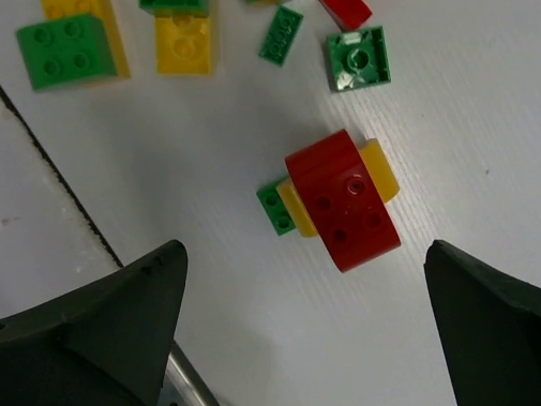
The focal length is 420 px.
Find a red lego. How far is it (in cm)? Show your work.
Pixel: (328, 171)
Endpoints: (314, 145), (370, 258)
Apparent size = sqrt((370 - 314)**2 + (258 - 145)**2) = 126 px
Real size ~ 5.7 cm
Depth = focal length * real size / apparent size = 420 * 5.7 / 126 = 19.0 cm
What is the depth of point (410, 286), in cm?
28.1
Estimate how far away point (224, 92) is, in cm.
25.8
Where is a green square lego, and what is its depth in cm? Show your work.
Pixel: (65, 50)
Endpoints: (25, 62), (107, 42)
Apparent size = sqrt((107 - 25)**2 + (62 - 42)**2) = 84 px
Real size ~ 4.3 cm
Depth = focal length * real size / apparent size = 420 * 4.3 / 84 = 21.5 cm
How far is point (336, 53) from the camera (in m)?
0.24
